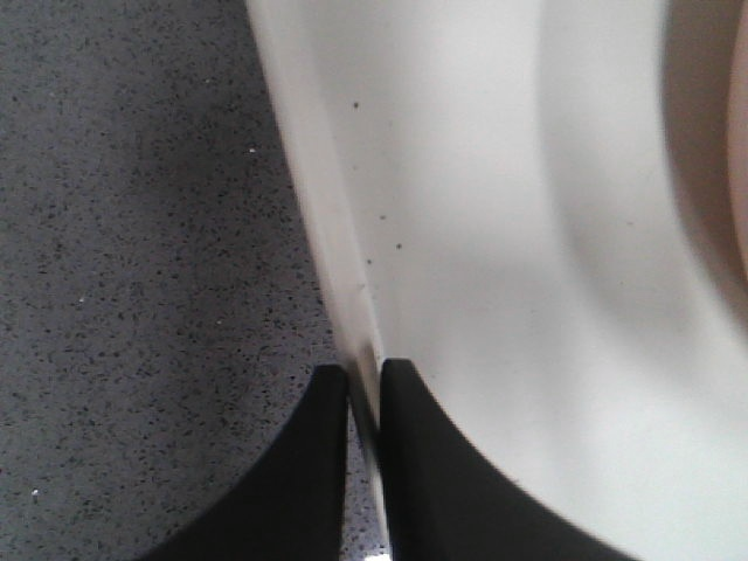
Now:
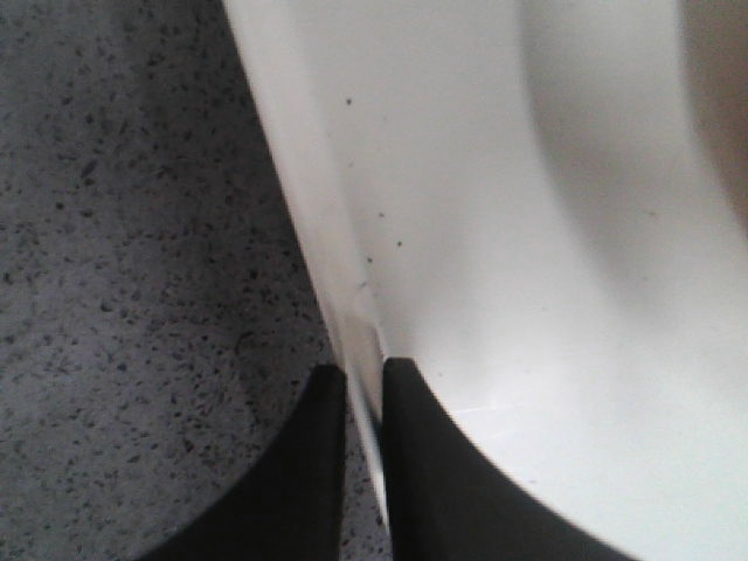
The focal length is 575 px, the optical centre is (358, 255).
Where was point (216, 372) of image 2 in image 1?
[244, 373]
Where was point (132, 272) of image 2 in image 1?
[197, 312]
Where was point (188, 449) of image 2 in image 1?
[222, 425]
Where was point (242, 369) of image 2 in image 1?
[260, 370]
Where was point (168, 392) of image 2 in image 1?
[213, 387]
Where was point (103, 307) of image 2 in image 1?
[177, 334]
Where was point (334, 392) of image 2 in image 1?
on the gripper
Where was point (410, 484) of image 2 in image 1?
on the gripper
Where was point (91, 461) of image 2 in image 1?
[157, 437]
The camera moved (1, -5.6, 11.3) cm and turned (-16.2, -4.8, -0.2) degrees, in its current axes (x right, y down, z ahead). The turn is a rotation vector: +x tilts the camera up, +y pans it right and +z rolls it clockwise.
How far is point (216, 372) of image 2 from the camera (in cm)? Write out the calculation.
In image 1: (244, 373)
Lens distortion: small
With the camera's turn undone = (244, 373) rotated by (16.2, 4.8, 0.2) degrees = (295, 208)
Shift in y = 208 - 372 = -164 px
Pixels from centre = 208 - 255 = -47 px
Depth = (focal length * move down - pixels from centre * move ahead) / shift = (575 * (-5.6) - (-47) * 11.3) / (-164) = (-3220 - (-531.1)) / (-164) = -2688.9 / (-164) = 16.4 cm
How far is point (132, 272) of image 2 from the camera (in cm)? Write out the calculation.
In image 1: (197, 312)
Lens distortion: small
With the camera's turn undone = (197, 312) rotated by (16.2, 4.8, 0.2) degrees = (247, 148)
Shift in y = 148 - 272 = -124 px
Pixels from centre = 148 - 255 = -107 px
Depth = (focal length * move down - pixels from centre * move ahead) / shift = (575 * (-5.6) - (-107) * 11.3) / (-124) = (-3220 - (-1209.1)) / (-124) = -2010.9 / (-124) = 16.2 cm
